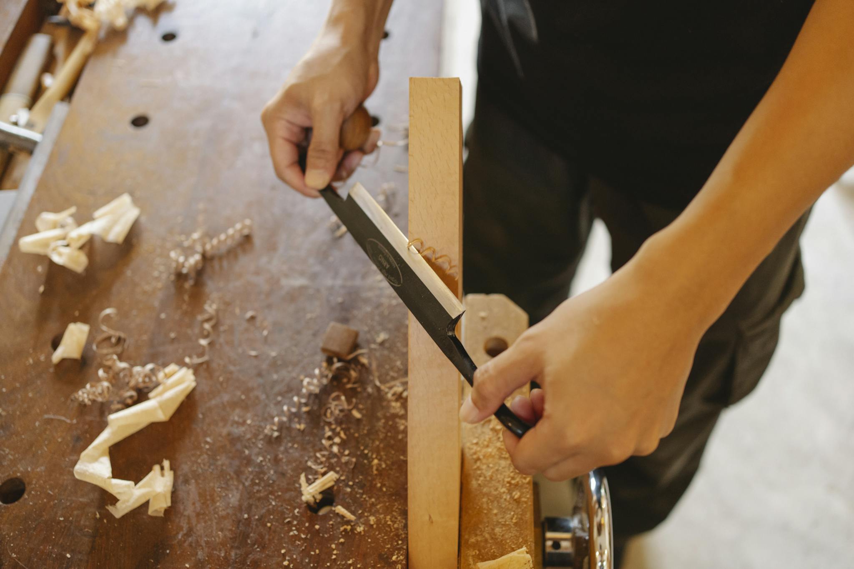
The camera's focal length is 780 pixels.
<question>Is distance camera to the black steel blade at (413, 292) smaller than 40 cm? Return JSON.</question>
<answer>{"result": false}</answer>
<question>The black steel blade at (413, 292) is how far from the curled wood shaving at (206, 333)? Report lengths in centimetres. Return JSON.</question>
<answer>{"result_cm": 21.1}</answer>
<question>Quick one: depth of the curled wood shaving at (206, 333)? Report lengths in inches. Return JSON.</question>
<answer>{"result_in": 24.8}</answer>
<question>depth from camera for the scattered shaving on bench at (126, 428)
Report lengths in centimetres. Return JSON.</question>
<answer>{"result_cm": 58.1}</answer>
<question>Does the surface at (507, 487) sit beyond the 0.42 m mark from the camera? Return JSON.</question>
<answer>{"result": true}</answer>
